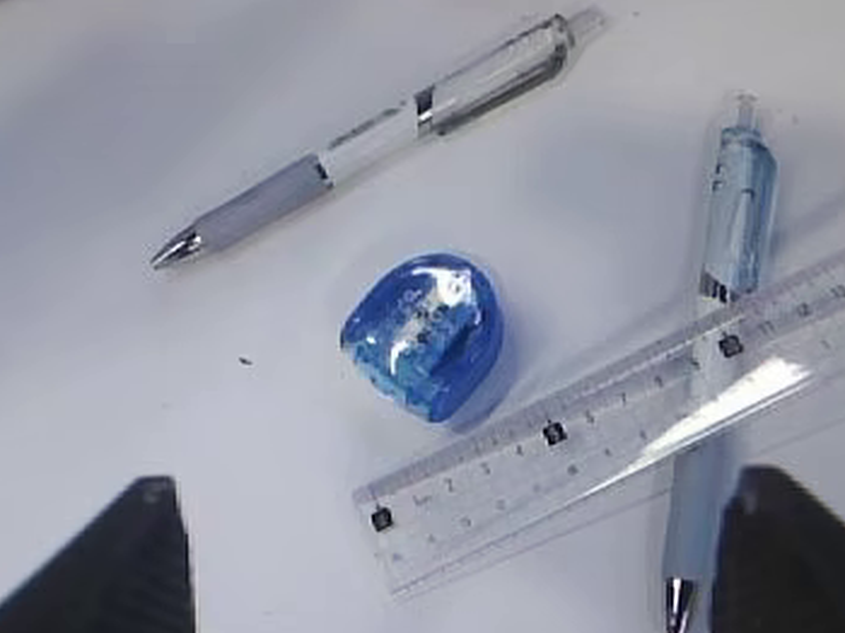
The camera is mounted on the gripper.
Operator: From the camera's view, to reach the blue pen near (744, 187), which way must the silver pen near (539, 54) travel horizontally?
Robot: right
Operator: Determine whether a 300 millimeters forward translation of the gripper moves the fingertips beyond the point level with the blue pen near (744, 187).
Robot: Yep.
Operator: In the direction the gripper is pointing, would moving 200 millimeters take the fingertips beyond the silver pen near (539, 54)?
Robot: Nope.
